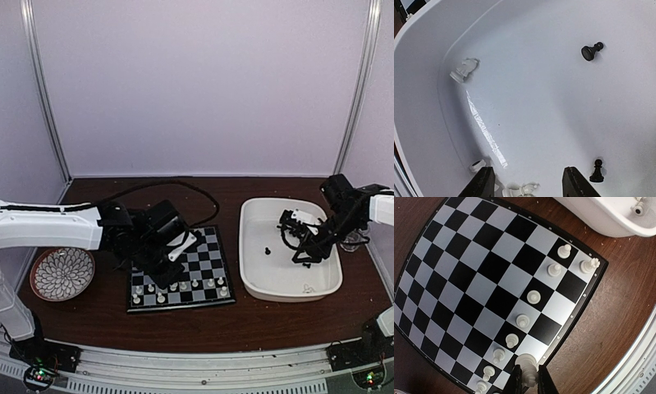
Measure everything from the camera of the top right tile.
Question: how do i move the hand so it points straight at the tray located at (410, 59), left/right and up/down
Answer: 4.4 inches to the left, 1.8 inches up

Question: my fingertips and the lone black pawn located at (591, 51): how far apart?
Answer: approximately 5.2 inches

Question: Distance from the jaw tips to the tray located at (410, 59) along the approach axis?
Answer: approximately 3.2 inches

